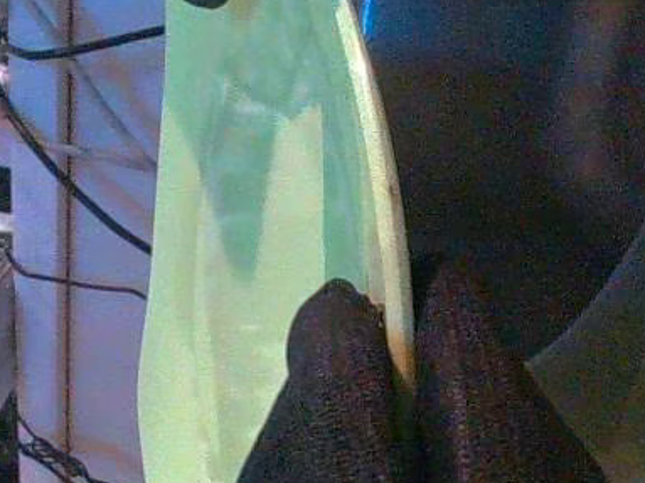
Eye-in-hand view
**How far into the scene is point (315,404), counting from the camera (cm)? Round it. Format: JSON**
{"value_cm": 7}

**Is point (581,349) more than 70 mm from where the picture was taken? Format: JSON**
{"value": true}

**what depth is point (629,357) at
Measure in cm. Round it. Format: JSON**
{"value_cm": 14}

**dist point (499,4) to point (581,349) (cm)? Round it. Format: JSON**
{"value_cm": 38}

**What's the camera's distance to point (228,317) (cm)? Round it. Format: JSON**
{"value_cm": 21}

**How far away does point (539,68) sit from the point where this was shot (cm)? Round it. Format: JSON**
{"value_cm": 48}

